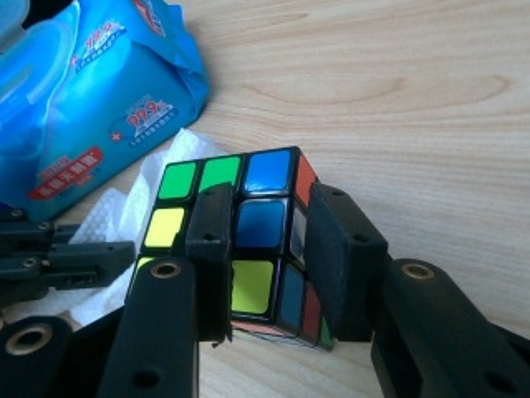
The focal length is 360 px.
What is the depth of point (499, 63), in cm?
15.3
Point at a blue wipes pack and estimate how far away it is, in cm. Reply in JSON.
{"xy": [95, 85], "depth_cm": 20.2}
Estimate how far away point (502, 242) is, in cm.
12.3
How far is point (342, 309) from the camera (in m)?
0.076
